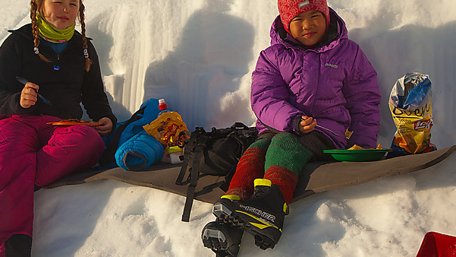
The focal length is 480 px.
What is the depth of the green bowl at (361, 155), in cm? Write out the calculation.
Edge pixels: (324, 152), (389, 151)
Actual span ≈ 28.8 cm
Apparent span = √((389 - 324)² + (152 - 151)²) = 65 px
Distance from the camera = focal length · actual span / apparent span = 480 · 28.8 / 65 = 212.7 cm
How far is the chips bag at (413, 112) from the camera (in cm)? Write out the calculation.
Edge pixels: (410, 72), (413, 153)
Actual span ≈ 37.1 cm
Apparent span = √((413 - 410)² + (153 - 72)²) = 81 px
Distance from the camera = focal length · actual span / apparent span = 480 · 37.1 / 81 = 219.9 cm
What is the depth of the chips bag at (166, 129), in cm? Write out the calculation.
Edge pixels: (158, 116), (181, 147)
Actual span ≈ 22.5 cm
Apparent span = √((181 - 158)² + (147 - 116)²) = 39 px
Distance from the camera = focal length · actual span / apparent span = 480 · 22.5 / 39 = 276.9 cm
